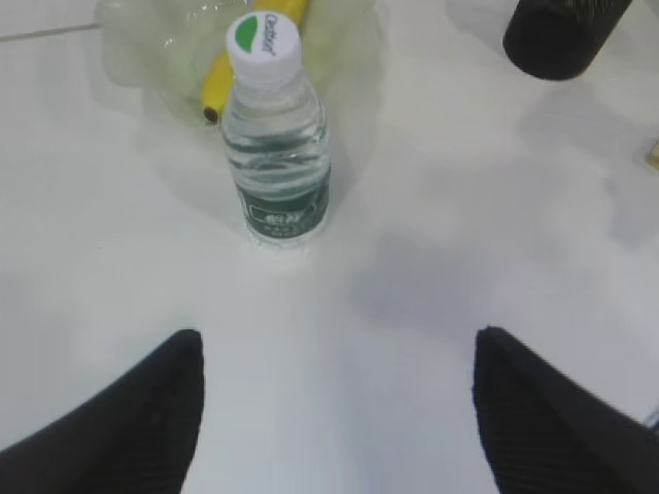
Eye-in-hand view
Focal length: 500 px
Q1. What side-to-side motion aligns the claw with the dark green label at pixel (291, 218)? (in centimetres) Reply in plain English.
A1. Laterally, the dark green label at pixel (291, 218) lies away from the gripper tips by 2.7 centimetres left.

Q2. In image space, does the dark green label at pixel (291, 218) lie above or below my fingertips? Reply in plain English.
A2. In the shot, the dark green label at pixel (291, 218) is above the fingertips.

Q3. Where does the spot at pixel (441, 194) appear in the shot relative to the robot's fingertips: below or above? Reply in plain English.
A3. The spot at pixel (441, 194) appears above the robot's fingertips in the shot.

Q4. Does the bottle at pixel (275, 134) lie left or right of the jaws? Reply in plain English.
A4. Horizontally, the bottle at pixel (275, 134) is offset from the gripper to the left.

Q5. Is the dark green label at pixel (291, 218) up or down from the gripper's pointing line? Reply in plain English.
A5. To aim directly at the dark green label at pixel (291, 218), the end effector must shift, in its own frame, down.

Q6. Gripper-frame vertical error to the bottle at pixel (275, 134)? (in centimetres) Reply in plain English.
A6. In gripper coordinates, the vertical correction needed to align with the bottle at pixel (275, 134) is 2.7 centimetres up.

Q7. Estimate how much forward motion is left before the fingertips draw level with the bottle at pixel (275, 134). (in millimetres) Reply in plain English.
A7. Ignoring sideways offset, the bottle at pixel (275, 134) is ahead of the fingertips along the gripper's pointing direction by 153 millimetres.

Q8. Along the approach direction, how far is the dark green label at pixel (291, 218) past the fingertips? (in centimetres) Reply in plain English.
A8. Measured along the approach axis, the fingertips are short of the dark green label at pixel (291, 218) by 19.5 centimetres.

